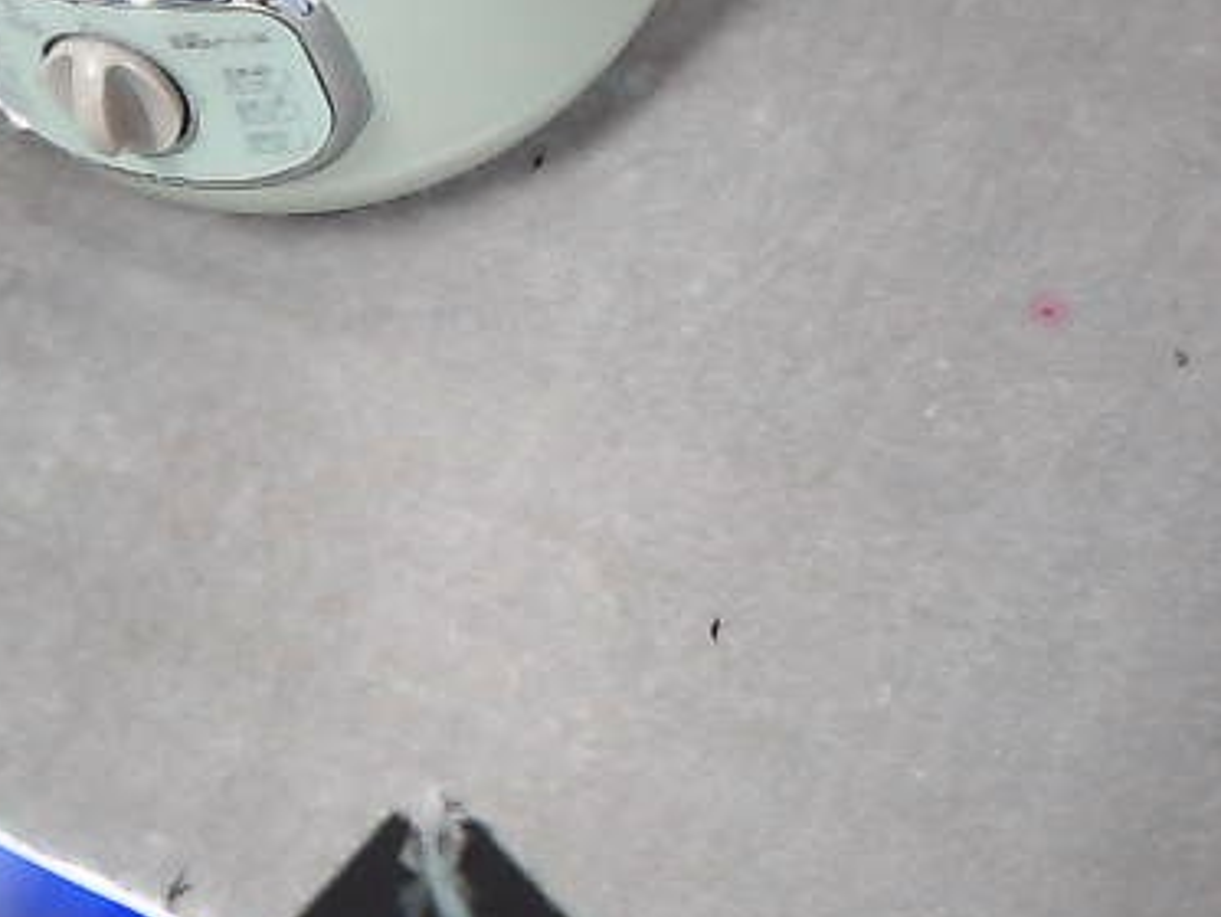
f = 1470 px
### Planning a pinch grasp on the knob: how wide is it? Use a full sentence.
The knob is roughly 4 centimetres across.

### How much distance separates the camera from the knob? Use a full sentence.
The z-distance from the camera to the knob is 39 centimetres.

